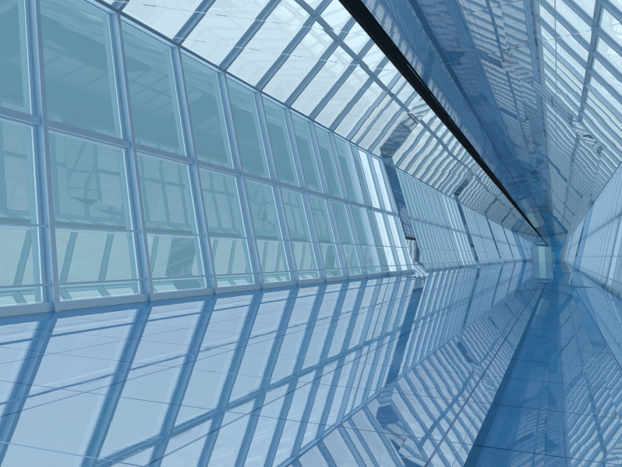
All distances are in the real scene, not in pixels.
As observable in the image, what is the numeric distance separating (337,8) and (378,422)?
5.13 meters

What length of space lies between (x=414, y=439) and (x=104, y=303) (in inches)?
254

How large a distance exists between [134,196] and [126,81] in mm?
1852

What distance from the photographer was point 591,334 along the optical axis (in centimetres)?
840

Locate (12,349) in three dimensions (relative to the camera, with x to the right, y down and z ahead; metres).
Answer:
(-2.27, 0.82, 5.55)

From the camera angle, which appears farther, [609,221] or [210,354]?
[609,221]

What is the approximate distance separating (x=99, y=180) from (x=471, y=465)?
138ft

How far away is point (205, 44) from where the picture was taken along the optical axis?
11.8 meters

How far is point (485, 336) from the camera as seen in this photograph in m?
7.78

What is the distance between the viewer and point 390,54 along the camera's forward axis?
986cm

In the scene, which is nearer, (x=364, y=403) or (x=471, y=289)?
(x=364, y=403)

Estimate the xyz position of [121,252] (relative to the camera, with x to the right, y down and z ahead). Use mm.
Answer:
(-10960, 973, 40662)

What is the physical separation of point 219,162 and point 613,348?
31651 millimetres

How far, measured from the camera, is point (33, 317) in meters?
7.60

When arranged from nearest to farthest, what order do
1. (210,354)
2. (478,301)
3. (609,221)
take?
(210,354), (478,301), (609,221)

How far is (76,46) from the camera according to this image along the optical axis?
46.1m

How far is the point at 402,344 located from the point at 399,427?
10.2 feet

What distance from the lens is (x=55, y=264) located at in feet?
27.4

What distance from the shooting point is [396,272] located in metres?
23.7

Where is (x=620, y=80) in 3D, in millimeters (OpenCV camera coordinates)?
(6166, -2914, 12778)

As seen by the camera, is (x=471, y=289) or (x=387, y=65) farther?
(x=471, y=289)

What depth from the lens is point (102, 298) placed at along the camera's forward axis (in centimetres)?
919

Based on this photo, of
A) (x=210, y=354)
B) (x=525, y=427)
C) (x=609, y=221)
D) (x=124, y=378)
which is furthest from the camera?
(x=609, y=221)
